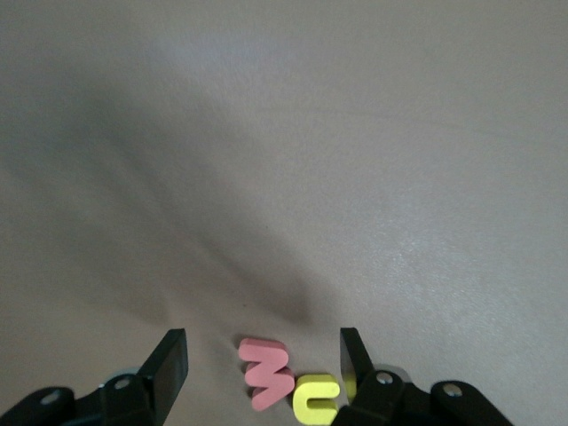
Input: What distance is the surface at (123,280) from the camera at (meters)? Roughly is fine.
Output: 0.18 m
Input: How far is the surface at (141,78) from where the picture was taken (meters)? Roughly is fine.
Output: 0.17 m
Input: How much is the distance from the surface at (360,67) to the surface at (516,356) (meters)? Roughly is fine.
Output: 0.17 m
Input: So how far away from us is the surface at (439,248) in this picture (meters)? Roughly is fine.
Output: 0.18 m
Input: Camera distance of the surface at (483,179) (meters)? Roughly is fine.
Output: 0.18 m
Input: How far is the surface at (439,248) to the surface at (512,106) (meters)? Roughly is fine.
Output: 0.08 m
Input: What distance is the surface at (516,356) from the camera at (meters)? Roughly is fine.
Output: 0.18 m
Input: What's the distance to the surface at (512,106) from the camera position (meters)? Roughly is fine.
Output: 0.18 m
